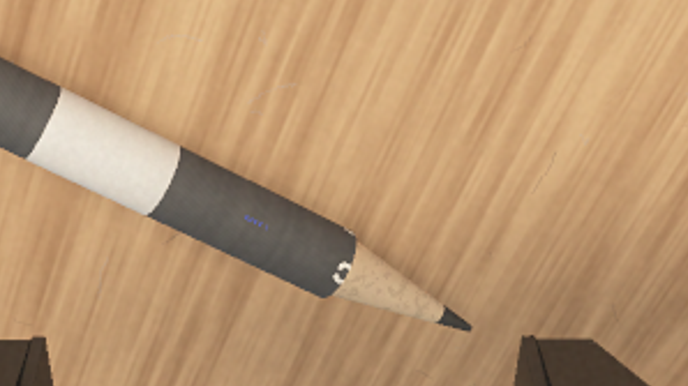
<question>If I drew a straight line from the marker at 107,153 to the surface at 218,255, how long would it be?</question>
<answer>0.045 meters.</answer>
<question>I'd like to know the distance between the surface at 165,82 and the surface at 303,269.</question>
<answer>0.048 meters.</answer>
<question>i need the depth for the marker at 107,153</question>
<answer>0.213 meters.</answer>
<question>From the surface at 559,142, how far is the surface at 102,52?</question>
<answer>0.097 meters.</answer>
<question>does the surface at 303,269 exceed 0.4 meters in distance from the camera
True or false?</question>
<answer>False.</answer>
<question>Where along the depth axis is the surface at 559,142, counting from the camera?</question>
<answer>0.239 meters.</answer>
